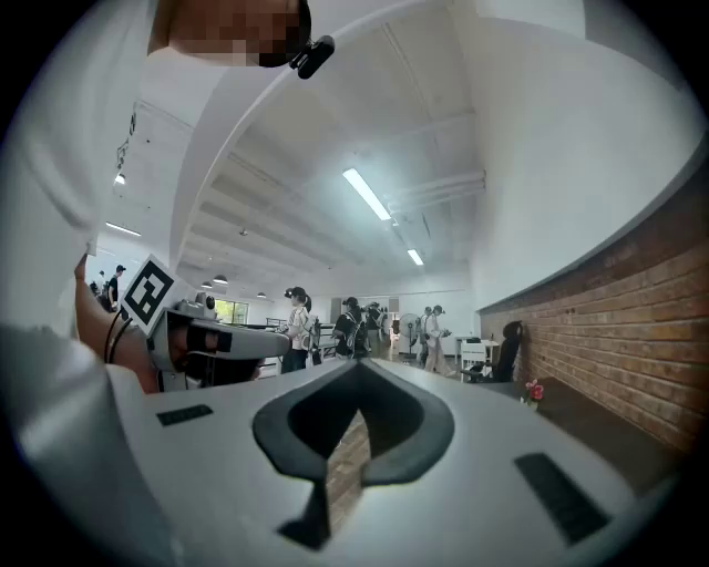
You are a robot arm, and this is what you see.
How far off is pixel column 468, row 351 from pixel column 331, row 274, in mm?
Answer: around 4859mm
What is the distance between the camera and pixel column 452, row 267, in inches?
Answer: around 189.9in
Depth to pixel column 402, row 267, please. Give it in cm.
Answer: around 552.2cm
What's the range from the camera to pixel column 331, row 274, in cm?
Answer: around 596.9cm
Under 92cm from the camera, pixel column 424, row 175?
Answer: no
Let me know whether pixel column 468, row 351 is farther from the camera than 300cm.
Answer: no
